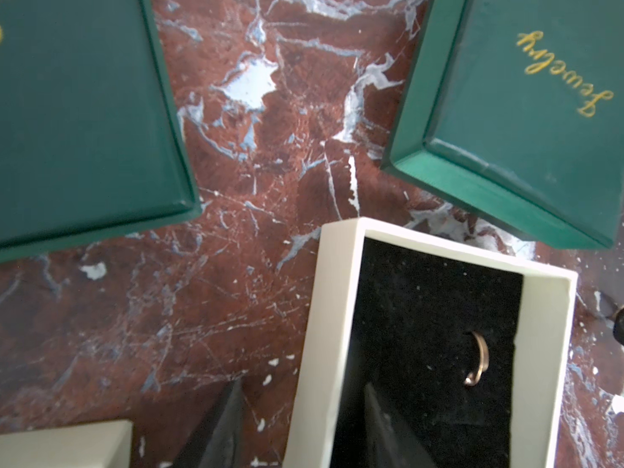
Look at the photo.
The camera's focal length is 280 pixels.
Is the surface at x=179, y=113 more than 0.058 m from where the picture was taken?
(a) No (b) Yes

b

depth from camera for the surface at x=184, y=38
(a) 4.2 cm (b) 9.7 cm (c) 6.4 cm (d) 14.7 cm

b

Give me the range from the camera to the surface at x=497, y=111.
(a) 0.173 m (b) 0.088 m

b

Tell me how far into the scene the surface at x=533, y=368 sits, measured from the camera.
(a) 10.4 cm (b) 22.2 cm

a

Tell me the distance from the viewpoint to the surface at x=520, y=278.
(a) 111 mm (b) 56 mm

a

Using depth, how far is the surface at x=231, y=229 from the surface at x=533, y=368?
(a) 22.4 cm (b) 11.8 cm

b

